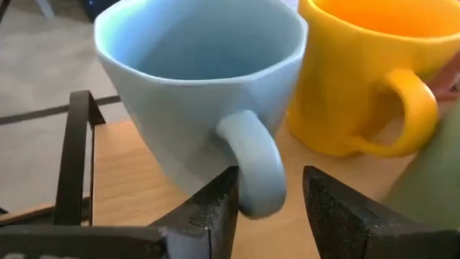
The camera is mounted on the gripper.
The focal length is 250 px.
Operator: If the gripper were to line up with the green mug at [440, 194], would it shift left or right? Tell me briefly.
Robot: Hmm, right.
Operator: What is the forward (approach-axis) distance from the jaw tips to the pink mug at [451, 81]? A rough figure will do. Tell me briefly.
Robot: The pink mug at [451, 81]: 8 centimetres.
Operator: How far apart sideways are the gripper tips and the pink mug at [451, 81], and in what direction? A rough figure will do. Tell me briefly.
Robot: 14 centimetres right to line up with the pink mug at [451, 81].
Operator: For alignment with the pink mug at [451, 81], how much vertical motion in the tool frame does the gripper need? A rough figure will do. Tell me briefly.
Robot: Shift 3 centimetres up to line up.
